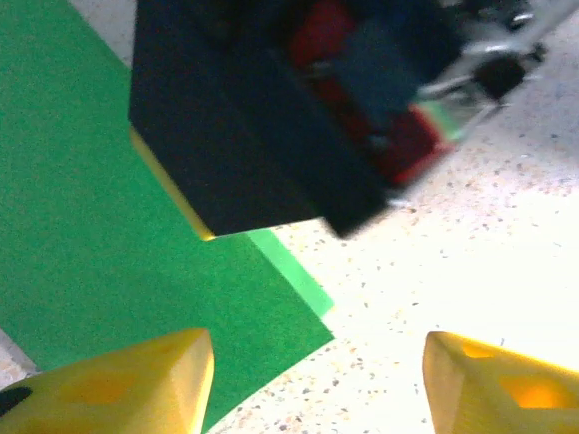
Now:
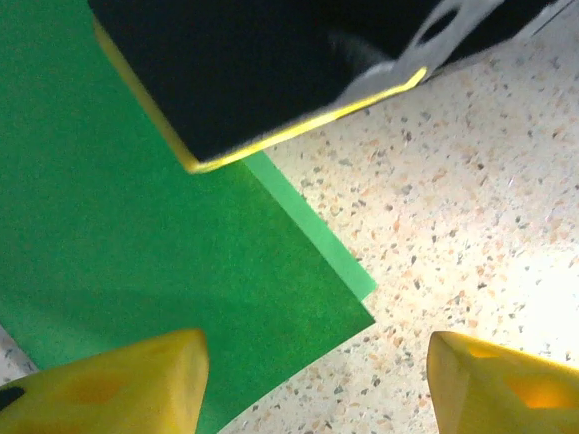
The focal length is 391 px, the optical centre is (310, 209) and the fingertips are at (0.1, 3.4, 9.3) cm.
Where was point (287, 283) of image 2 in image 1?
[265, 308]
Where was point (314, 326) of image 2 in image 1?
[288, 341]
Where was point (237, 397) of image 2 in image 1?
[225, 400]
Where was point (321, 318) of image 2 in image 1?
[293, 335]
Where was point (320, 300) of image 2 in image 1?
[291, 321]
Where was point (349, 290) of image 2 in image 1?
[313, 312]
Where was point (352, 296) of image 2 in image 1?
[316, 316]
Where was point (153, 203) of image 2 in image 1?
[155, 247]
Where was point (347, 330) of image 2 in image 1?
[313, 343]
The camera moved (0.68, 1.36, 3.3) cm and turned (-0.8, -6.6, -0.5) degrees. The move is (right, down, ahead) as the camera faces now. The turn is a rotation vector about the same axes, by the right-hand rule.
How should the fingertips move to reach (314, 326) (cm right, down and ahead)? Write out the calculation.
Same point in image 1: (288, 341)
Lens distortion: small
Corrected for the turn = (288, 341) rotated by (0.8, 6.6, 0.5) degrees = (332, 335)
Parallax in x = 332 - 314 = 18 px
Pixels from centre = 332 - 310 = 22 px
Depth = (focal length × move right - pixels from centre × move ahead) / parallax = (391 × 0.68 - 22 × 3.3) / 18 = (265.88 - 72.6) / 18 = 193.28 / 18 = 10.7 cm
Right of the camera = (x - centre x) × depth / focal length = (314 - 310) × 10.7 / 391 = 0.1 cm
Down from the camera = (y - centre y) × depth / focal length = (326 - 209) × 10.7 / 391 = 3.2 cm
From the fingertips = (right, down, depth) - fingertips = (0.1, 3.2, 10.7) - (0.1, 3.4, 9.3) = (0.0, -0.2, 1.4) cm
Is that point where the fingertips would close? maybe
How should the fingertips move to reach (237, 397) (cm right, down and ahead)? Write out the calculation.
Same point in image 1: (225, 400)
Lens distortion: small
Corrected for the turn = (225, 400) rotated by (0.8, 6.6, 0.5) degrees = (270, 389)
Parallax in x = 270 - 237 = 33 px
Pixels from centre = 270 - 310 = -40 px
Depth = (focal length × move right - pixels from centre × move ahead) / parallax = (391 × 0.68 - (-40) × 3.3) / 33 = (265.88 - (-132)) / 33 = 397.88 / 33 = 12.1 cm
Right of the camera = (x - centre x) × depth / focal length = (237 - 310) × 12.1 / 391 = -2.3 cm
Down from the camera = (y - centre y) × depth / focal length = (397 - 209) × 12.1 / 391 = 5.8 cm
From the fingertips = (right, down, depth) - fingertips = (-2.3, 5.8, 12.1) - (0.1, 3.4, 9.3) = (-2.4, 2.4, 2.8) cm
Is that point where the fingertips would close? no
